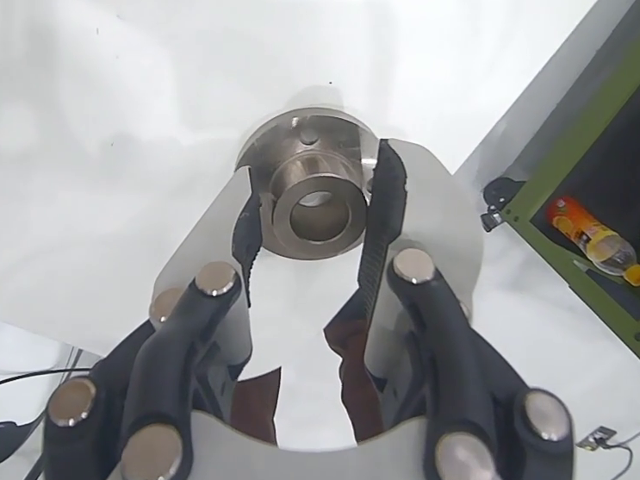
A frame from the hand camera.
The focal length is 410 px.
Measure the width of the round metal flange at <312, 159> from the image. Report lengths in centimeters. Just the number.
3.6
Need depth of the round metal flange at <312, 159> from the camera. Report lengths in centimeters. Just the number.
12.4
